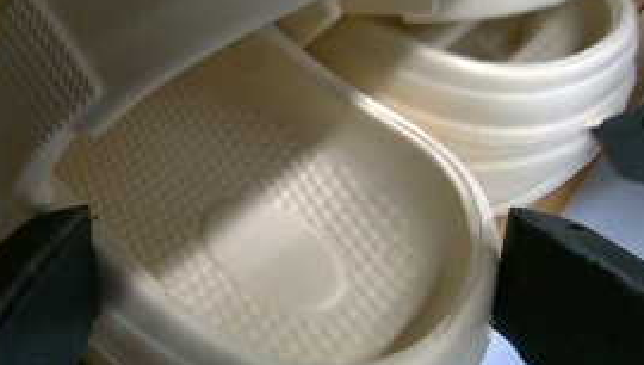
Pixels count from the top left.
Of the two, the spot at pixel column 118, row 175 and the spot at pixel column 554, row 232, which one is farther back?
Answer: spot at pixel column 118, row 175
Depth to the spot at pixel column 449, row 332, please. Use inches. Number only.
Answer: 3.8
Work out how far the spot at pixel column 549, row 141 is from the camera's viewpoint. Use inches. Number only.
Answer: 6.1
Need depth of the spot at pixel column 223, row 163 from the camera. Use inches. Number only.
Answer: 5.7
Work out whether the spot at pixel column 51, row 96 or the spot at pixel column 528, row 110 is the more distant one.
Answer: spot at pixel column 528, row 110
